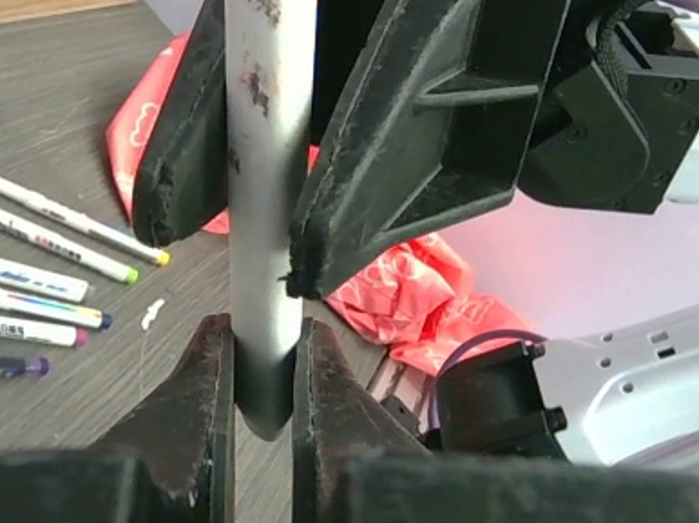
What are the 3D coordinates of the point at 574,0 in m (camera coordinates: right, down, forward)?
(0.070, -0.082, 0.229)

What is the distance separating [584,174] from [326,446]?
7.61 inches

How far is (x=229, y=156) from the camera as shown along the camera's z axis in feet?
0.351

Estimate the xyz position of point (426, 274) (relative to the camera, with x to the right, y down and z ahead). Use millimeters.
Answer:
(60, 10, 578)

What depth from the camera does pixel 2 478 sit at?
0.032 metres

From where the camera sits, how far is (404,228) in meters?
0.122

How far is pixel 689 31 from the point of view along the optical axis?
10.67 inches

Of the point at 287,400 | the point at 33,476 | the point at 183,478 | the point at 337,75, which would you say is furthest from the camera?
the point at 337,75

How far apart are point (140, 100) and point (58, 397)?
228mm

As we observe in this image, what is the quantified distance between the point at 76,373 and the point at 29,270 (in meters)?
0.062

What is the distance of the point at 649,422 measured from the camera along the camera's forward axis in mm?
383

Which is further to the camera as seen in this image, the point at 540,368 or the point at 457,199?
the point at 540,368

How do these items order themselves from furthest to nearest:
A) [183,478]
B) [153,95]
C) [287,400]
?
[153,95] → [287,400] → [183,478]

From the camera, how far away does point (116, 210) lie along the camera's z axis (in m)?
0.464

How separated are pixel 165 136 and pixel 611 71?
0.177 metres

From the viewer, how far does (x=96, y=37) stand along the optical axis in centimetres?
56.2

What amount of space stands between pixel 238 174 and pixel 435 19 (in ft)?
0.123

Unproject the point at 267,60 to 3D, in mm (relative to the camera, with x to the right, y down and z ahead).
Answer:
(-11, -27, 95)

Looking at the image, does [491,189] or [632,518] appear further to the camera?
[491,189]

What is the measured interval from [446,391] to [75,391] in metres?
0.215

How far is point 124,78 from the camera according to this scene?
0.559 meters

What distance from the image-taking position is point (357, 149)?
97mm

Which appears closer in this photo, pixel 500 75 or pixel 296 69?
pixel 296 69
